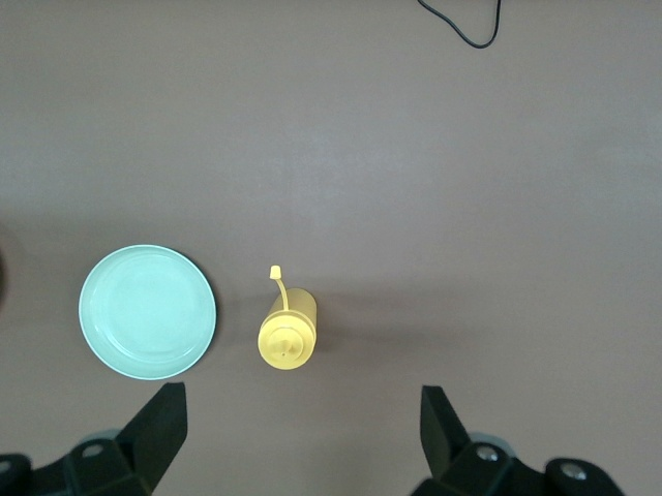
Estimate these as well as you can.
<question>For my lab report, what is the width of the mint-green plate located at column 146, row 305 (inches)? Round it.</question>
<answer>around 8 in</answer>
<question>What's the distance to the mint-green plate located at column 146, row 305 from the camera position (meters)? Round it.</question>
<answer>around 0.59 m</answer>
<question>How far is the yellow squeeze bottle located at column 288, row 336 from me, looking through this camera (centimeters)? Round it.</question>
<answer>around 42 cm</answer>
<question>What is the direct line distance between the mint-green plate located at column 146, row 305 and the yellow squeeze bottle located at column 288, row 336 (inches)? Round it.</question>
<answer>around 11 in</answer>
